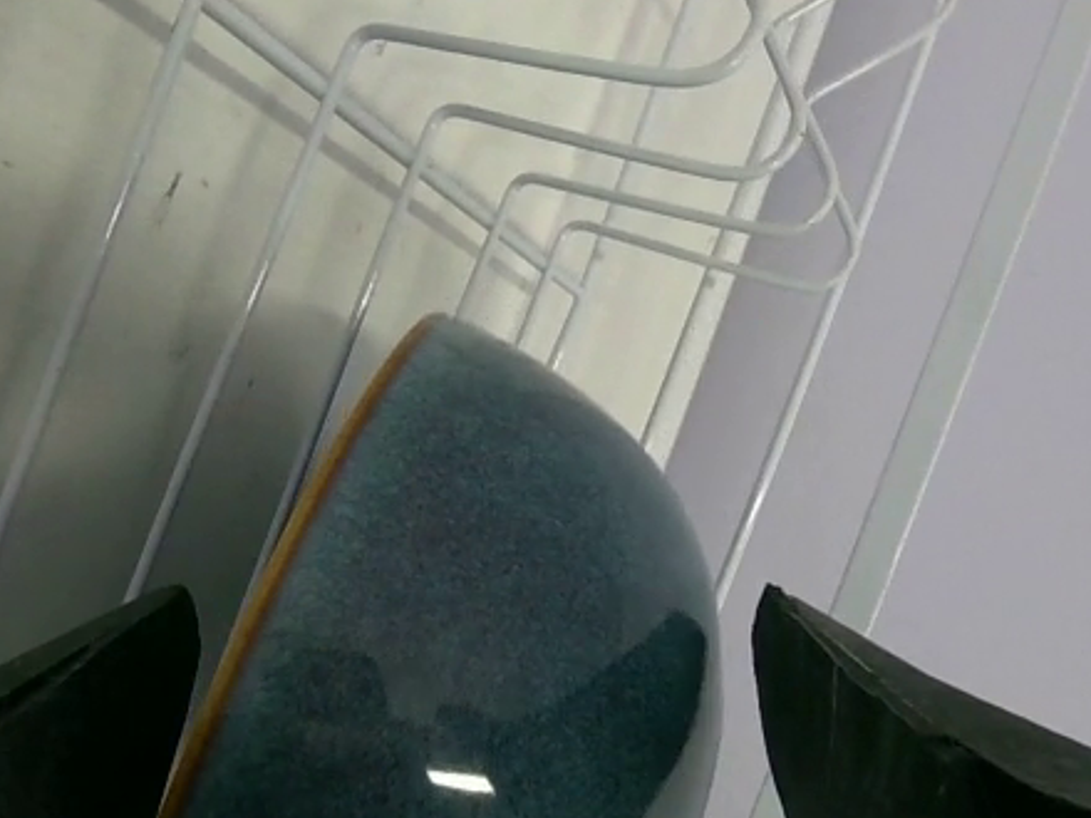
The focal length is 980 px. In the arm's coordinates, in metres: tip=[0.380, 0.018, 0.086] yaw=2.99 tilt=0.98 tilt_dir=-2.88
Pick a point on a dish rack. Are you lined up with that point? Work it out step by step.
Dish rack: pixel (207, 145)
Spot straight below the gripper: (471, 614)
Error right in the picture ≈ 0.021 m, after correcting for the viewing angle (in raw pixels, the point is left of the landing spot)
Error up in the picture ≈ 0.058 m
Picture right, in the arm's axes = (cos(yaw), sin(yaw)) = (cos(2.99), sin(2.99)) = (-0.989, 0.151)
Picture up, in the arm's axes = (-sin(yaw), cos(yaw)) = (-0.151, -0.989)
Move = error right · picture right + error up · picture up = 0.021 · (-0.989, 0.151) + 0.058 · (-0.151, -0.989) = (-0.030, -0.054) m
New position = tip + move = (0.380, 0.018) + (-0.030, -0.054) = (0.350, -0.036) m
Length of the move = √((-0.030)² + (-0.054)²) = 0.062 m
Lined up (within 0.02 m)? 0.062 ≥ 0.02, so no
